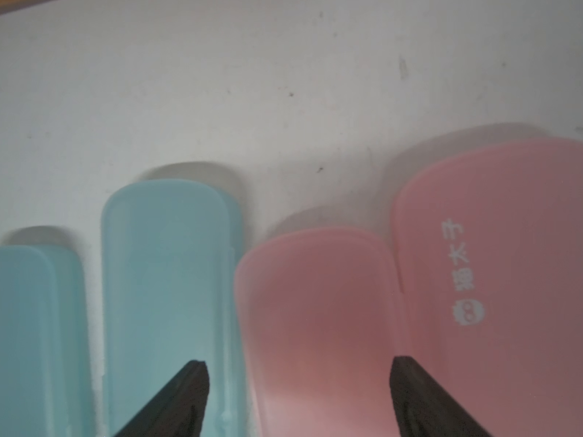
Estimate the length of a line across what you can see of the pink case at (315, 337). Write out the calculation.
Physical span ≈ 7.7 cm
Edges: (244, 348), (405, 325)
Span in the image = √((405 - 244)² + (348 - 325)²) = 163 px
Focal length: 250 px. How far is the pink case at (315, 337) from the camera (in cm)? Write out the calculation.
Depth = focal length · physical span / span in the image = 250 · 7.7 / 163 = 11.8 cm
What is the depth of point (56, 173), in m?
0.158
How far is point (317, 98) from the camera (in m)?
0.121
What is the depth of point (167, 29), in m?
0.140
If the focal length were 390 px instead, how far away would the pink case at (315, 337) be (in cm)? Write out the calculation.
Depth = focal length · physical span / span in the image = 390 · 7.7 / 163 = 18.4 cm
